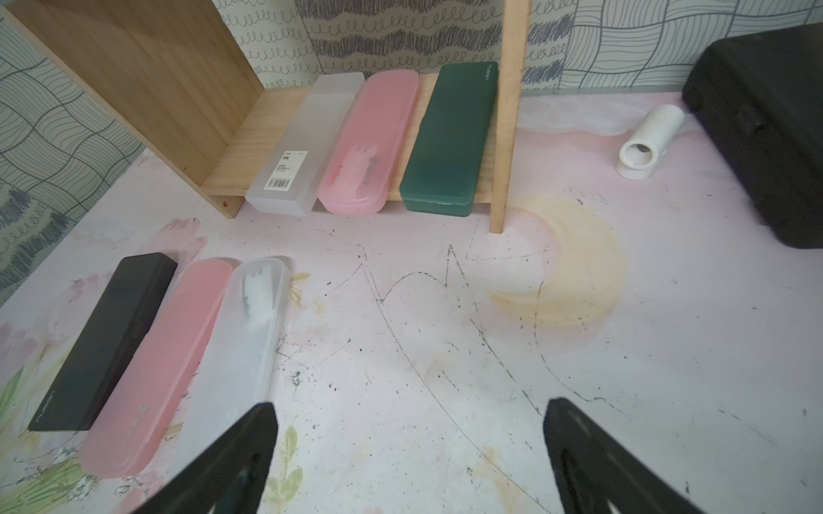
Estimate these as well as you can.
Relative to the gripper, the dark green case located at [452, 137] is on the right.
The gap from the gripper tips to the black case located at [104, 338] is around 43.5 cm.
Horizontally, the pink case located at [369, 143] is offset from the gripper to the left.
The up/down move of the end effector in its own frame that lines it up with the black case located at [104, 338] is 15.0 cm down.
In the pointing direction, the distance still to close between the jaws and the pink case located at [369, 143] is 27.7 cm.
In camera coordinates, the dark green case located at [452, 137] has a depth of 29.3 cm.
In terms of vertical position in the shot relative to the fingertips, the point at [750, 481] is further down.
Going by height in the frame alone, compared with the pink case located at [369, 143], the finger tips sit lower.
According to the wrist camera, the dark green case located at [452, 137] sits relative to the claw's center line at 5.3 cm up.
